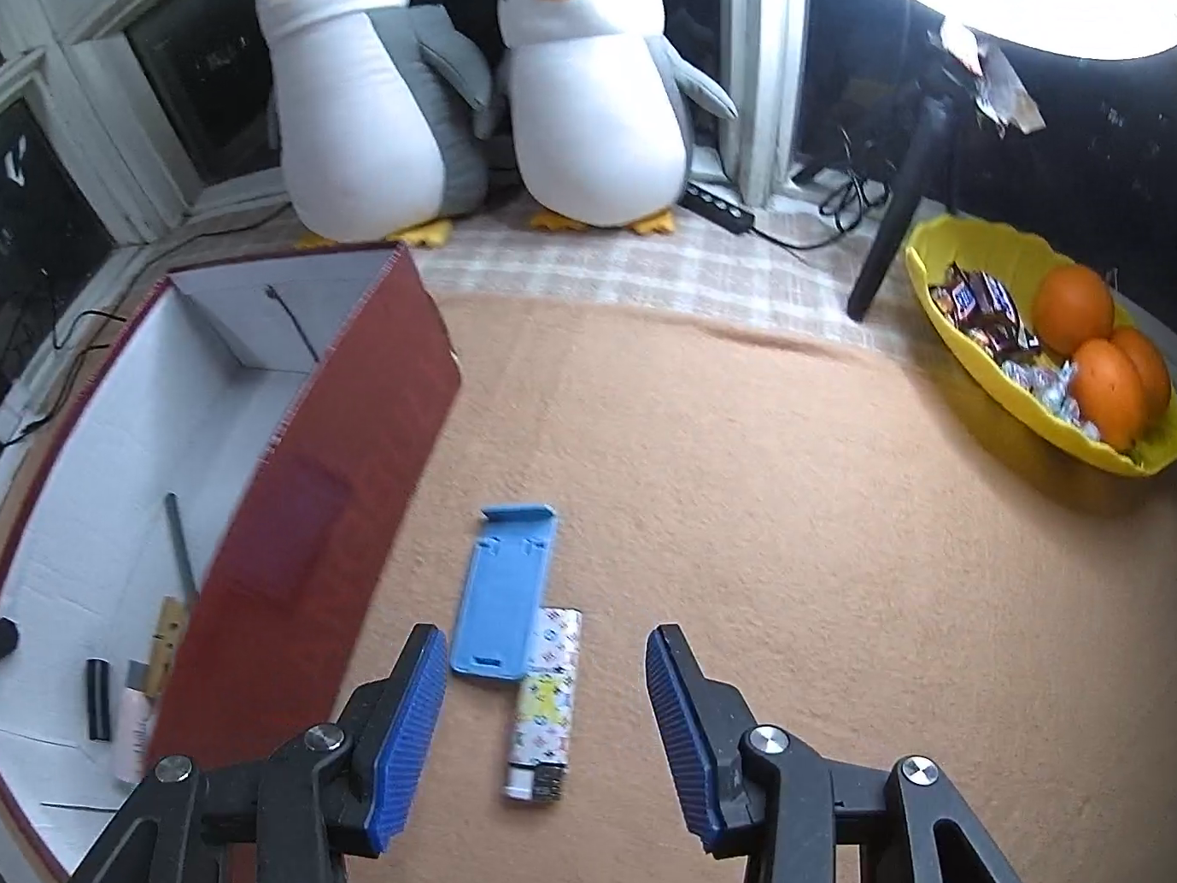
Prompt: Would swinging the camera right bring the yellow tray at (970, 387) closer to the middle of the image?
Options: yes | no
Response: yes

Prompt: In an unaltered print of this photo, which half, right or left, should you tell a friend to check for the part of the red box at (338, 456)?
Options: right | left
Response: left

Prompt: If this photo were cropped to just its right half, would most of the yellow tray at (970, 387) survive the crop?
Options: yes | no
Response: yes

